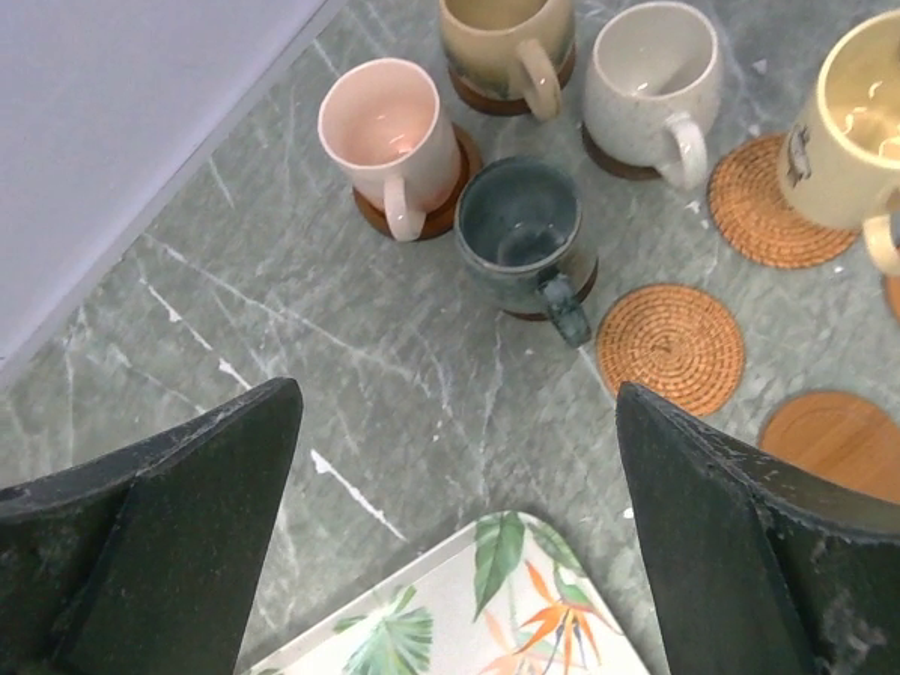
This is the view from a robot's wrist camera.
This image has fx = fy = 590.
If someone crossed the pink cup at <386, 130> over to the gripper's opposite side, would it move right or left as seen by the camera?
Right.

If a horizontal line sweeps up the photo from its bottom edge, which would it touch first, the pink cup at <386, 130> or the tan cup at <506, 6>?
The pink cup.

